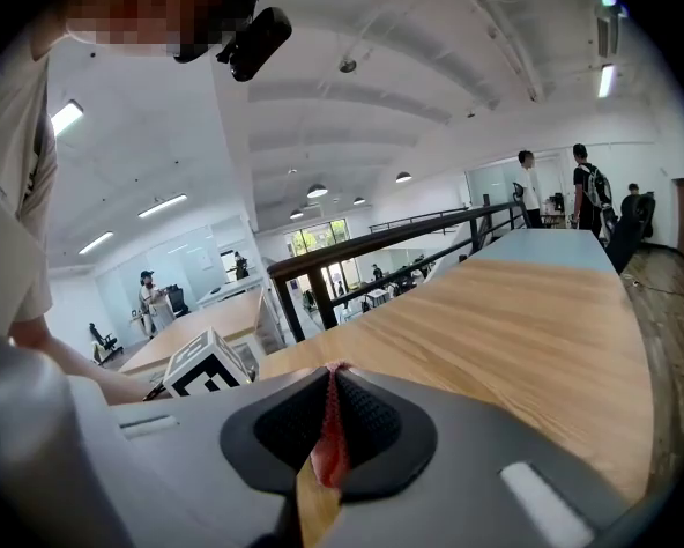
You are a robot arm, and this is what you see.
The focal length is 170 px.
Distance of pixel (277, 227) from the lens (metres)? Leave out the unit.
6.888
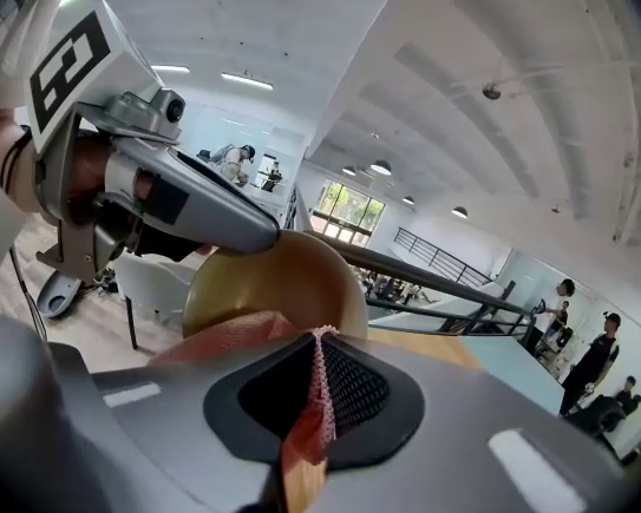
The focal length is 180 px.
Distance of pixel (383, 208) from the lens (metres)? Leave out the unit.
7.947
